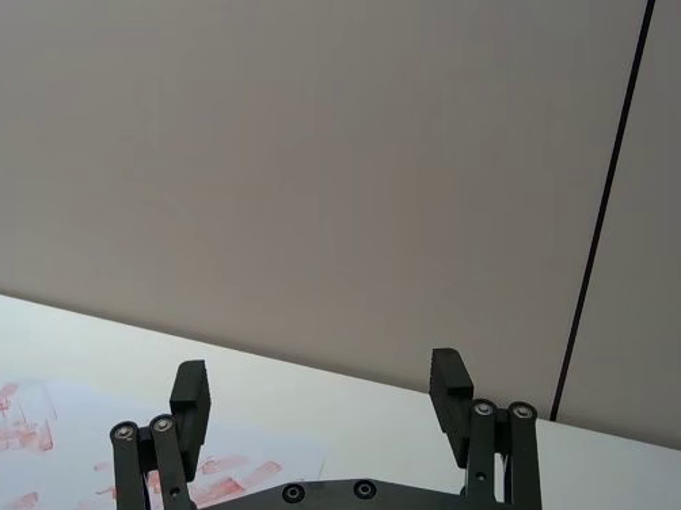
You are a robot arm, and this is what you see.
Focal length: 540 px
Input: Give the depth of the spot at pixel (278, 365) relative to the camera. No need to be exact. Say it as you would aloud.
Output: Four hundred sixty millimetres
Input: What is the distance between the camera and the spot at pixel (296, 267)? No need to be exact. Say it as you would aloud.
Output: Four hundred eighty millimetres
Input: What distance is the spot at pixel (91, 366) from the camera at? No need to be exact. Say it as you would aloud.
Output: Four hundred thirty-two millimetres
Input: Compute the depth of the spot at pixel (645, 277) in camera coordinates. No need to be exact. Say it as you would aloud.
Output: Four hundred seventeen millimetres
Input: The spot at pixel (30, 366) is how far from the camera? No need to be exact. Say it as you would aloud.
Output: Four hundred twenty-five millimetres
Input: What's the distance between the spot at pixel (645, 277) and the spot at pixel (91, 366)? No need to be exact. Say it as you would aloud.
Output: Four hundred forty-four millimetres
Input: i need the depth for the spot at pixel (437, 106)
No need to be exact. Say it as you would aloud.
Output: Three hundred ninety-one millimetres
